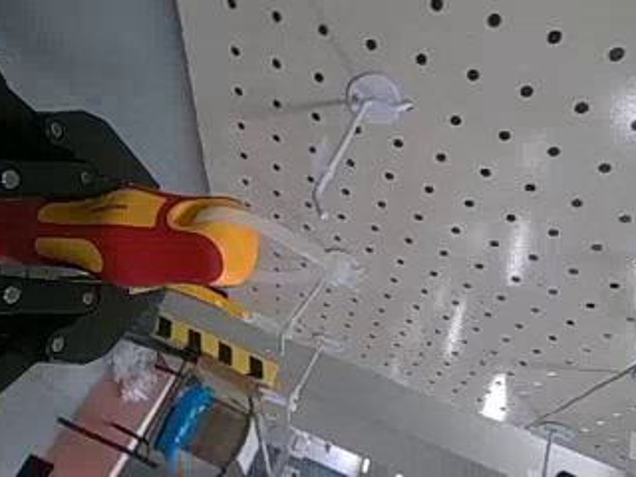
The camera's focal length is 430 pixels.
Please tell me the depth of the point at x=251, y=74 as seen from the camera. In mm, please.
285mm
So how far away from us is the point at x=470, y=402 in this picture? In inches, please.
20.1in
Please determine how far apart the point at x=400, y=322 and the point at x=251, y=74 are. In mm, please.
277mm
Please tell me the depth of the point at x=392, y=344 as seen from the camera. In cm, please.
47.5cm
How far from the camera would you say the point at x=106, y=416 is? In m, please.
2.461m
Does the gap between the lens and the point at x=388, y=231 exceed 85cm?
no
